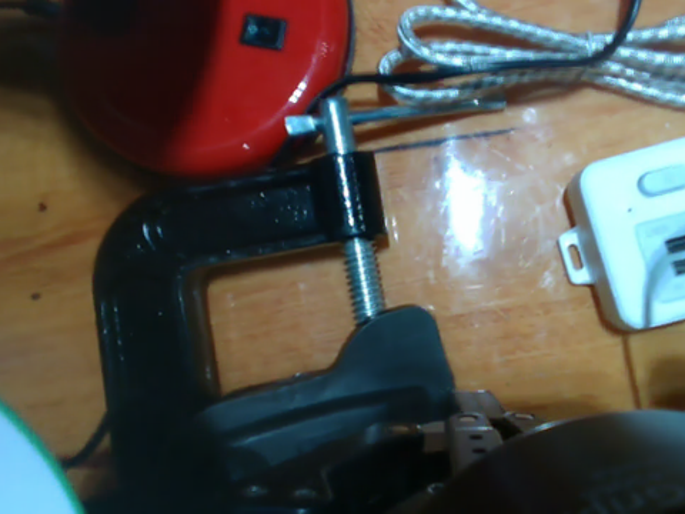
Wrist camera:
[request] Camera distance of point column 417, row 300?
[reply] around 0.295 m
[request] distance camera point column 177, row 160
[reply] around 0.295 m
[request] depth of point column 143, row 319
[reply] around 0.283 m
[request] Give me the depth of point column 64, row 26.
[reply] around 0.307 m
